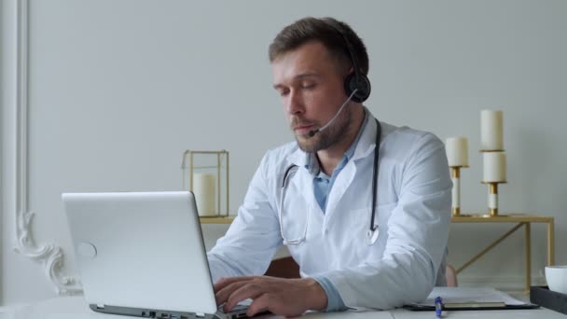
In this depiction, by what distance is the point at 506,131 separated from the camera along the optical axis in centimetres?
311

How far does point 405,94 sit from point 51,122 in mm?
1486

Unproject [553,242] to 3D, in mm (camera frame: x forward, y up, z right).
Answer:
(2811, -311, 1018)

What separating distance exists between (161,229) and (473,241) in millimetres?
2149

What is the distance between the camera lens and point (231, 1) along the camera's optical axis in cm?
314

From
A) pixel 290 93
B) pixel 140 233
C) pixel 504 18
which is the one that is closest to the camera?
pixel 140 233

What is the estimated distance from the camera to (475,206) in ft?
10.1

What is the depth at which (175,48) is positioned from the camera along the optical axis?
3.13 meters

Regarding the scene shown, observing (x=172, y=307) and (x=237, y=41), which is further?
(x=237, y=41)

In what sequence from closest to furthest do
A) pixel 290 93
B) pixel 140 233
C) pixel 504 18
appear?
pixel 140 233 < pixel 290 93 < pixel 504 18

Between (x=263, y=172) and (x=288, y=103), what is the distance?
11.3 inches

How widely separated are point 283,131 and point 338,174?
1251 millimetres

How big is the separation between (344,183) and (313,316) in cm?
62

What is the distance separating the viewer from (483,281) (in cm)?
308

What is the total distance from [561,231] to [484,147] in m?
0.55

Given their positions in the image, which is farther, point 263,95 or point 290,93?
point 263,95

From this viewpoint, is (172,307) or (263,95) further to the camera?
(263,95)

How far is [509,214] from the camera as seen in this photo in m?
2.93

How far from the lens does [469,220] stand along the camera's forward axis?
9.14 feet

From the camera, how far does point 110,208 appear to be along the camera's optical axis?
1242 millimetres

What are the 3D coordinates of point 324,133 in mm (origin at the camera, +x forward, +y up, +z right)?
(1871, 64, 102)

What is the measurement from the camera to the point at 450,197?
5.56 feet

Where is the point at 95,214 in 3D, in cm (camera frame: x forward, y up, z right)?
(127, -9, -32)
